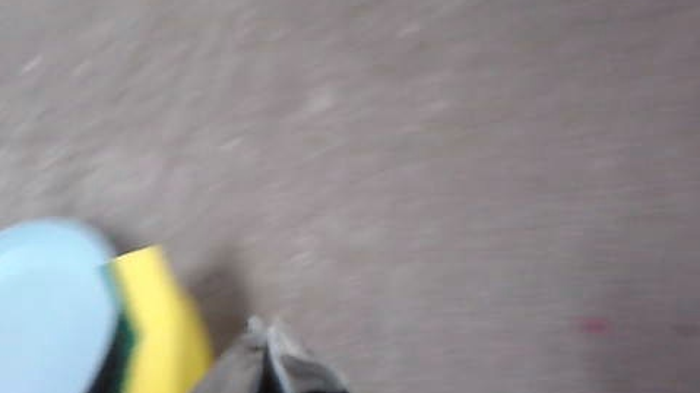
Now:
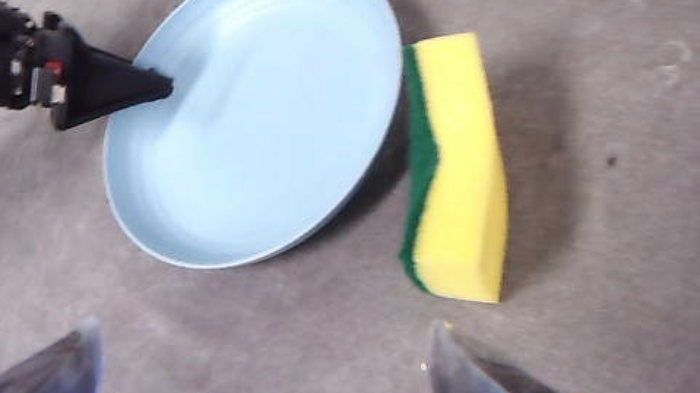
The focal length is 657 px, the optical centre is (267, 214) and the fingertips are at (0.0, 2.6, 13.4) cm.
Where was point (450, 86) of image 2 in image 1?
[140, 285]
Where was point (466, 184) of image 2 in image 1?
[161, 352]
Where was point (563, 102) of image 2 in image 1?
[237, 294]
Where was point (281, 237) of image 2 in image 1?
out of view
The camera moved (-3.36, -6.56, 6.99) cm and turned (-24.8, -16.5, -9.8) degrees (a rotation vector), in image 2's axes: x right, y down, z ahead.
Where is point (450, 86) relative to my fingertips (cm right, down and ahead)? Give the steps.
Same point in image 1: (140, 285)
Lens distortion: small
Without the rotation = (140, 285) rotated by (24.8, 16.5, 9.8) degrees = (346, -14)
Shift in x = 346 - 450 = -104 px
Pixels from centre = 346 - 267 = 79 px
Depth = (focal length × move right - pixels from centre × move ahead) / shift = (657 × (-3.36) - 79 × 6.99) / (-104) = (-2207.52 - 552.21) / (-104) = -2759.73 / (-104) = 26.5 cm
Right of the camera = (x - centre x) × depth / focal length = (450 - 267) × 26.5 / 657 = 7.4 cm
Down from the camera = (y - centre y) × depth / focal length = (86 - 214) × 26.5 / 657 = -5.2 cm
Offset = (right, down, depth) - fingertips = (7.4, -5.2, 26.5) - (0.0, 2.6, 13.4) = (7.4, -7.8, 13.1) cm
Would closing now pinch that exact spot? no
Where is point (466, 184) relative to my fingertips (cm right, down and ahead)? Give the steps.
Same point in image 1: (161, 352)
Lens distortion: small
Without the rotation = (161, 352) rotated by (24.8, 16.5, 9.8) degrees = (357, 59)
Shift in y = 59 - 184 = -125 px
Pixels from centre = 59 - 214 = -155 px
Depth = (focal length × move down - pixels from centre × move ahead) / shift = (657 × (-6.56) - (-155) × 6.99) / (-125) = (-4309.92 - (-1083.45)) / (-125) = -3226.47 / (-125) = 25.8 cm
Right of the camera = (x - centre x) × depth / focal length = (466 - 267) × 25.8 / 657 = 7.8 cm
Down from the camera = (y - centre y) × depth / focal length = (184 - 214) × 25.8 / 657 = -1.2 cm
Offset = (right, down, depth) - fingertips = (7.8, -1.2, 25.8) - (0.0, 2.6, 13.4) = (7.8, -3.8, 12.4) cm
Would closing now pinch that exact spot? no
